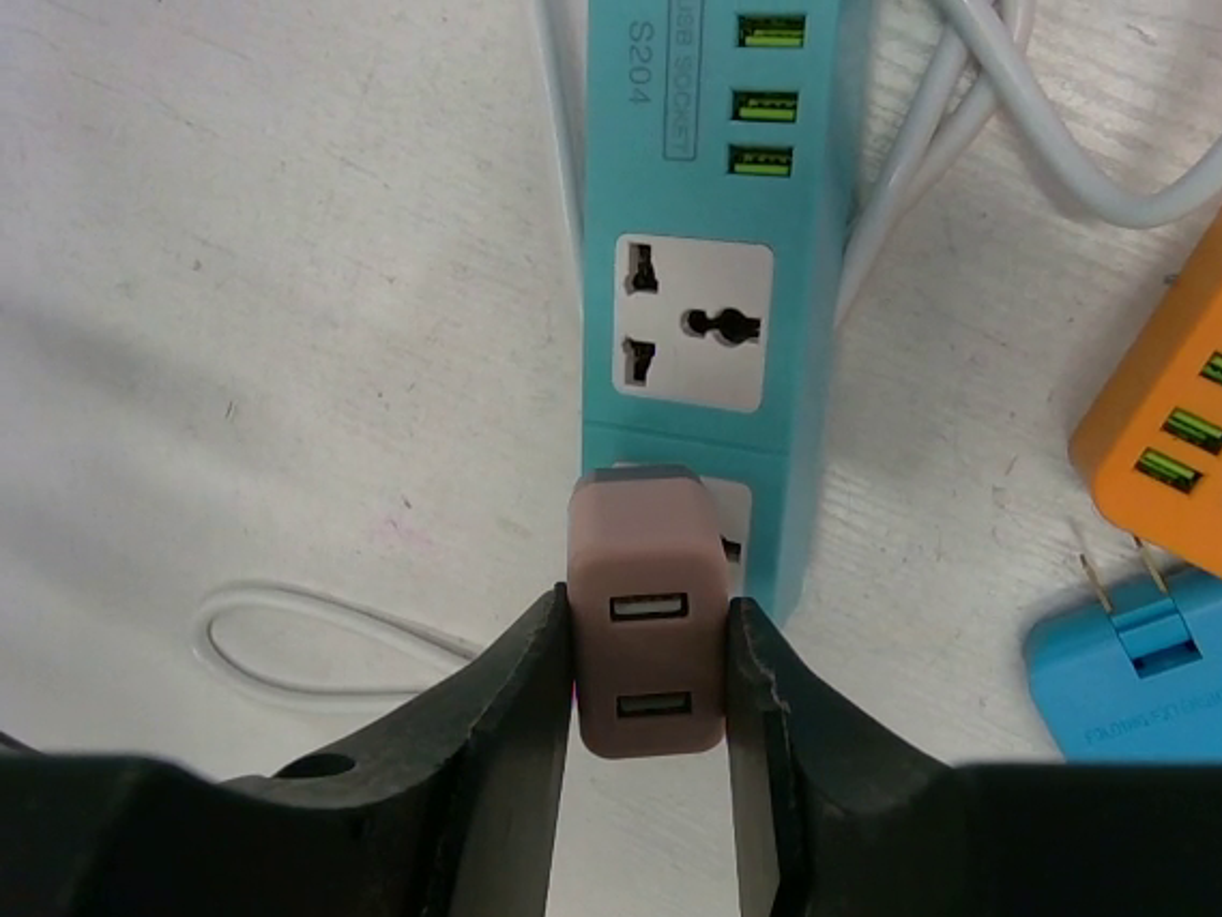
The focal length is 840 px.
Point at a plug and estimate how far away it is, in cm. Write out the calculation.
Location: (647, 559)
Edges: (572, 612), (726, 612)
Size in the image = 726 - 572 = 154 px
True size: about 2.5 cm
Depth = focal length * true size / size in the image = 840 * 2.5 / 154 = 13.6 cm
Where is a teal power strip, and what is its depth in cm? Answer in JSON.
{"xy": [722, 97], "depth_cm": 15.6}
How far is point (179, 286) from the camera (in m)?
0.259
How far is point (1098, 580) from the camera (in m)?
0.212
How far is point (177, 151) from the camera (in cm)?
24.2
